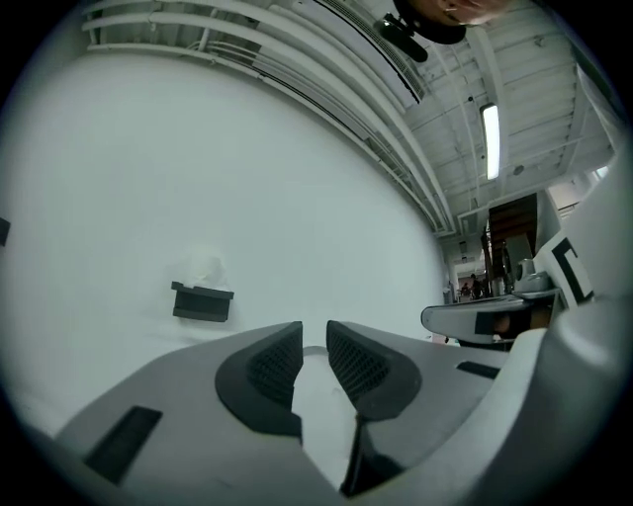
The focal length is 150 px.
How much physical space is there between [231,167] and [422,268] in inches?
89.33

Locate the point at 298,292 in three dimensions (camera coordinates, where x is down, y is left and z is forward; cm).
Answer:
(17.6, 6.2, 60.7)

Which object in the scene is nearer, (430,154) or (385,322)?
(385,322)

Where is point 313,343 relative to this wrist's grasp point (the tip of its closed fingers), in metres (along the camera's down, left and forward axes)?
(0.355, 0.008, 0.478)

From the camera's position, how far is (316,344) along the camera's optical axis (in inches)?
23.43

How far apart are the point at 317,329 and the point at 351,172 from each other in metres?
1.152

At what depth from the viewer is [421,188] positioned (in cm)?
169.9

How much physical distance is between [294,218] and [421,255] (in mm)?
1997

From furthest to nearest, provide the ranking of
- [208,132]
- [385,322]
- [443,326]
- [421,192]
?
[421,192] > [385,322] > [208,132] > [443,326]

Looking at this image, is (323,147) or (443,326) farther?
(323,147)

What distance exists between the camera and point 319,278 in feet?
2.257

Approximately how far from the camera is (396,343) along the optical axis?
65 millimetres

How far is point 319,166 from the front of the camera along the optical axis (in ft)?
2.923

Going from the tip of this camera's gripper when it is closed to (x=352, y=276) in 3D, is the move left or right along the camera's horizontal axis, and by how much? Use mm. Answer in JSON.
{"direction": "right", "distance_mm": 218}

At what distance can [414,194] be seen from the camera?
6.080 ft

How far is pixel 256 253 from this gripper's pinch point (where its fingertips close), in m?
0.485

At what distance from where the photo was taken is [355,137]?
3.804 ft

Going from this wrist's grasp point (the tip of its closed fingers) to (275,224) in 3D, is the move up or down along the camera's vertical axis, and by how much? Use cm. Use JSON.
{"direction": "up", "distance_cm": 15.9}

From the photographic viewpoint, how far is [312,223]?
2.417ft

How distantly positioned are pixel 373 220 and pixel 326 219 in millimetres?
521

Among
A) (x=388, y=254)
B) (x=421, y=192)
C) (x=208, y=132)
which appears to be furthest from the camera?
(x=421, y=192)

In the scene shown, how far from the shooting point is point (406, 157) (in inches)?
51.42

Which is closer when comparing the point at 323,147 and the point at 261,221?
the point at 261,221

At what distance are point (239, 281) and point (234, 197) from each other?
325 millimetres

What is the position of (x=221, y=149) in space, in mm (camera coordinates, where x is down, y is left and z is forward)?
(-443, 406, 525)

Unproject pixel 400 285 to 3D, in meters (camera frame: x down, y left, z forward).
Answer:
(0.313, -0.769, 1.193)

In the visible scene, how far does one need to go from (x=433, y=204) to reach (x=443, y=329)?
2.742 m
